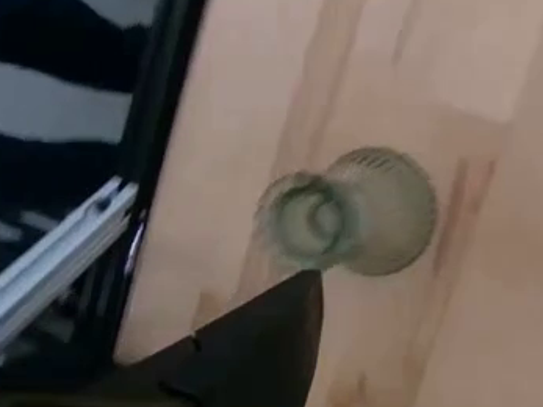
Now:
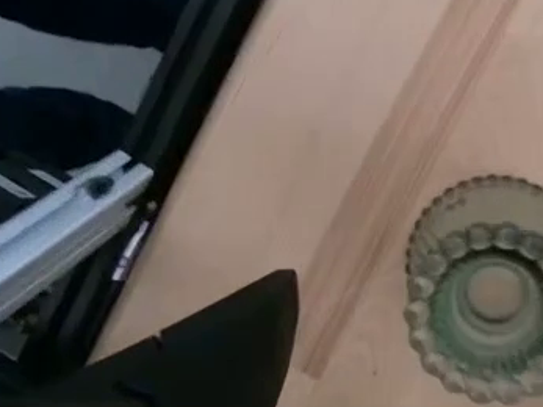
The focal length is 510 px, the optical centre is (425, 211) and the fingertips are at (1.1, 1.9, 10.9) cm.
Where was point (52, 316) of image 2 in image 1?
[88, 303]
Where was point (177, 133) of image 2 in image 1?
[152, 155]
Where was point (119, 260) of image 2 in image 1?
[125, 257]
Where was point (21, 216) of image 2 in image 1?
[44, 240]
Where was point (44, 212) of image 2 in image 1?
[62, 232]
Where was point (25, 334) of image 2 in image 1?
[71, 319]
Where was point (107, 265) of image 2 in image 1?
[119, 260]
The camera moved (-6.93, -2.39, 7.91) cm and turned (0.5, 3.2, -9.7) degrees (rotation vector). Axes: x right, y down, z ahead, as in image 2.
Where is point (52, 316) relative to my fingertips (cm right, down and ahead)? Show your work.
Same point in image 1: (88, 303)
Lens distortion: small
Without the rotation = (88, 303) rotated by (-0.5, -3.2, 9.7) degrees = (33, 248)
Shift in y = 248 − 316 = -68 px
Pixels from centre = 248 − 211 = 37 px
Depth = (focal length × move down − pixels from centre × move ahead) / shift = (510 × (-2.39) − 37 × 7.91) / (-68) = (-1218.9 − 292.67) / (-68) = -1511.57 / (-68) = 22.2 cm
Right of the camera ≈ -16.5 cm
Down from the camera ≈ 4.7 cm
From the fingertips = (right, down, depth) − fingertips = (-16.5, 4.7, 22.2) − (1.1, 1.9, 10.9) = (-17.6, 2.8, 11.3) cm
Would the fingertips close on that exact spot? no
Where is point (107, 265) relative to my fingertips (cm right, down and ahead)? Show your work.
Same point in image 1: (119, 260)
Lens distortion: small
Without the rotation = (119, 260) rotated by (-0.5, -3.2, 9.7) degrees = (74, 210)
Shift in y = 210 − 265 = -55 px
Pixels from centre = 210 − 211 = -1 px
Depth = (focal length × move down − pixels from centre × move ahead) / shift = (510 × (-2.39) − (-1) × 7.91) / (-55) = (-1218.9 − (-7.91)) / (-55) = -1210.99 / (-55) = 22.0 cm
Right of the camera ≈ -13.9 cm
Down from the camera ≈ 2.4 cm
From the fingertips = (right, down, depth) − fingertips = (-13.9, 2.4, 22.0) − (1.1, 1.9, 10.9) = (-15.0, 0.5, 11.1) cm
Would the fingertips close on that exact spot? no
